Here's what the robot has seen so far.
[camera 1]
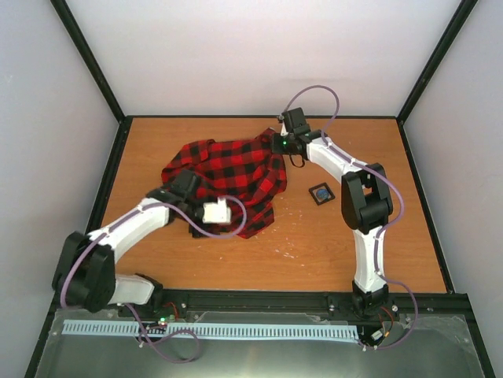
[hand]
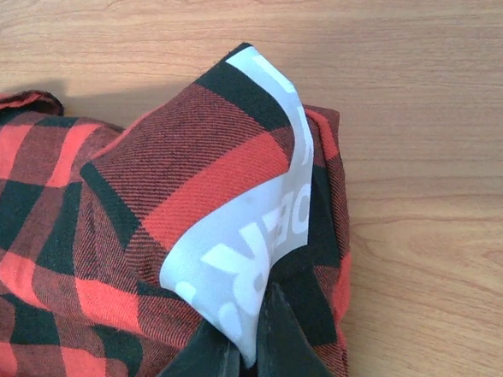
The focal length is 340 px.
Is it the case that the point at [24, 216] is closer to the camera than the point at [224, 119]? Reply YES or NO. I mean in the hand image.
NO.
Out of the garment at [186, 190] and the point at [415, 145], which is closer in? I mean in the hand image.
garment at [186, 190]
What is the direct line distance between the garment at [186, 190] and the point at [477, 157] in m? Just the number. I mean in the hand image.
0.167
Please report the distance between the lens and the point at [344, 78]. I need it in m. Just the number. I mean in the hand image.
0.210
